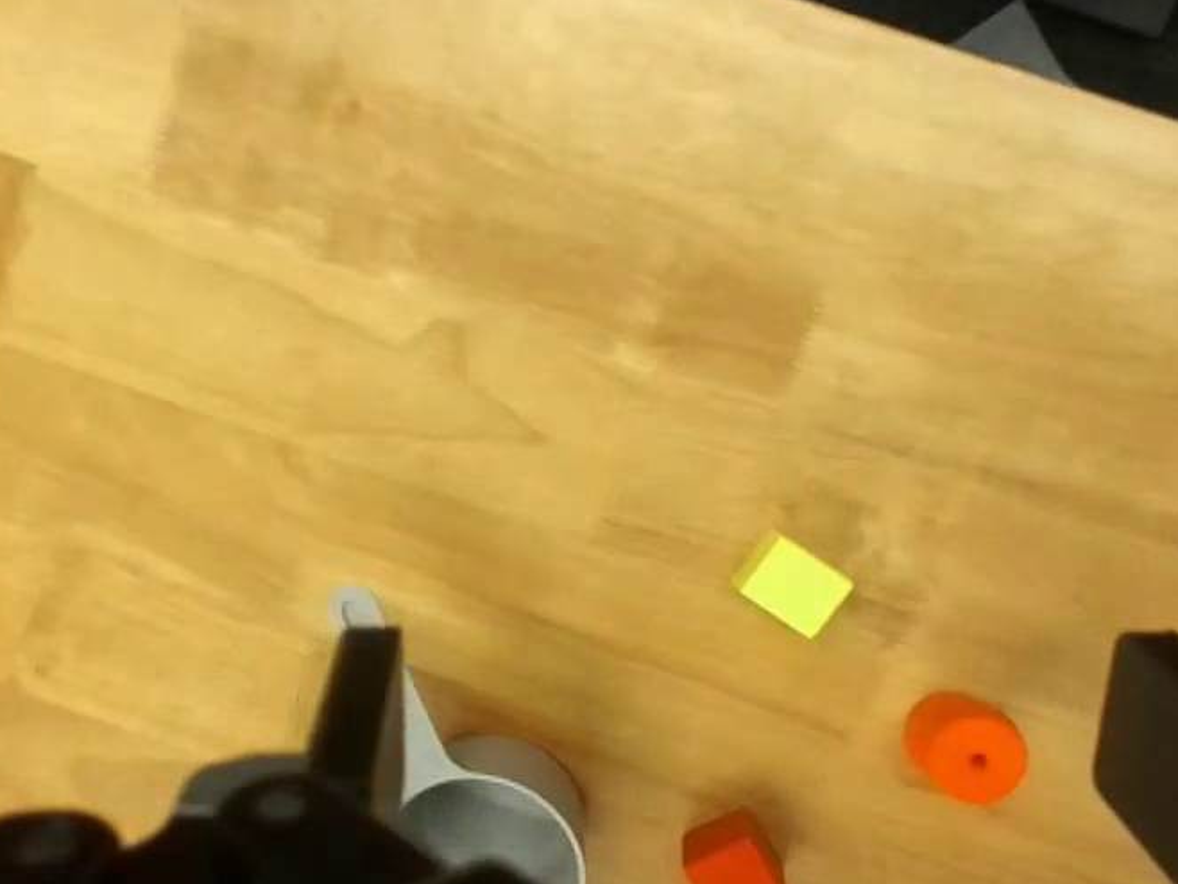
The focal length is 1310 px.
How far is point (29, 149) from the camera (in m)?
0.539
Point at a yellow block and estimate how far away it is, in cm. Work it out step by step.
Location: (790, 580)
Opposite edges: (750, 556), (833, 612)
Span in pixels = √((833 - 750)² + (612 - 556)²) = 100 px
Physical span ≈ 3.9 cm
Distance = focal length × physical span / span in pixels = 1310 × 3.9 / 100 = 51.1 cm
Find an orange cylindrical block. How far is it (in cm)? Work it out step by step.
Location: (965, 745)
Opposite edges: (921, 700), (1010, 790)
Span in pixels = √((1010 - 921)² + (790 - 700)²) = 127 px
Physical span ≈ 4.8 cm
Distance = focal length × physical span / span in pixels = 1310 × 4.8 / 127 = 49.5 cm
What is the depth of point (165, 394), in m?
0.555
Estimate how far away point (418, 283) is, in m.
0.528
